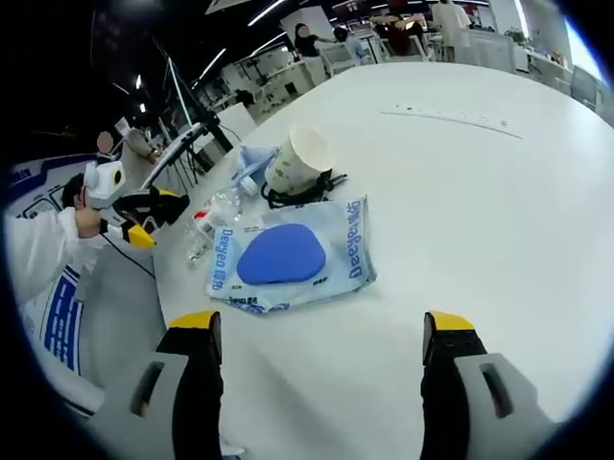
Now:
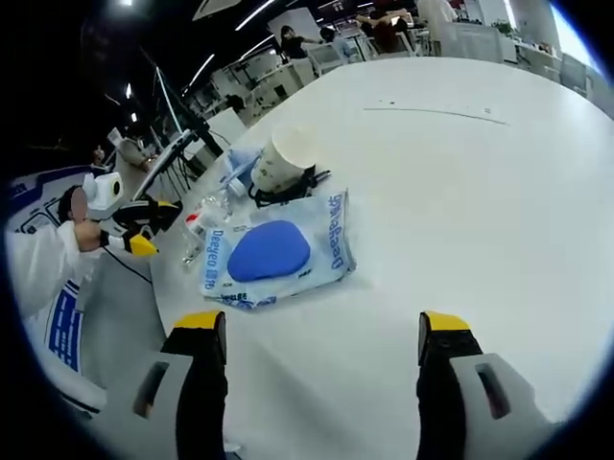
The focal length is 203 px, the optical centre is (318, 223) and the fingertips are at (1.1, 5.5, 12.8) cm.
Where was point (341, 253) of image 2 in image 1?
[361, 263]
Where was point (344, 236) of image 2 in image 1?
[364, 245]
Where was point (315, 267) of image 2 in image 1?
[331, 275]
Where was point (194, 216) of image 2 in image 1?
[202, 213]
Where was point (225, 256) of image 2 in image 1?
[235, 257]
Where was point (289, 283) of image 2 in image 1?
[303, 290]
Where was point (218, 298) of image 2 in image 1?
[226, 300]
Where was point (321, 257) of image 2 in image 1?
[338, 265]
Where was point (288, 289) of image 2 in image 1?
[302, 297]
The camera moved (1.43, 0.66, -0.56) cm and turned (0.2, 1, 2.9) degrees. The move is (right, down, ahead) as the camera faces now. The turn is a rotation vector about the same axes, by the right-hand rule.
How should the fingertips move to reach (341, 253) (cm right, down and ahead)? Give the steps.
In image 1: (361, 263)
Lens distortion: small
Without the rotation = (361, 263) rotated by (-0.2, -1, -2.9) degrees = (359, 261)
Parallax in x = 359 - 341 = 18 px
Pixels from centre = 359 - 318 = 41 px
Depth = (focal length × move right - pixels from centre × move ahead) / parallax = (203 × 1.43 - 41 × (-0.56)) / 18 = (290.29 - (-22.96)) / 18 = 313.25 / 18 = 17.4 cm
Right of the camera = (x - centre x) × depth / focal length = (341 - 318) × 17.4 / 203 = 2.0 cm
Down from the camera = (y - centre y) × depth / focal length = (253 - 223) × 17.4 / 203 = 2.6 cm
From the fingertips = (right, down, depth) - fingertips = (2.0, 2.6, 17.4) - (1.1, 5.5, 12.8) = (0.9, -2.9, 4.6) cm
Would the fingertips close on that exact spot? no
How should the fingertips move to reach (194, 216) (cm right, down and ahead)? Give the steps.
In image 1: (202, 213)
Lens distortion: too large to triangulate
Estimated depth ≈ 27.3 cm
Right of the camera ≈ -19.4 cm
Down from the camera ≈ -1.1 cm
From the fingertips = (right, down, depth) - fingertips = (-19.4, -1.1, 27.3) - (1.1, 5.5, 12.8) = (-20.5, -6.6, 14.5) cm
Would the fingertips close on that exact spot? no
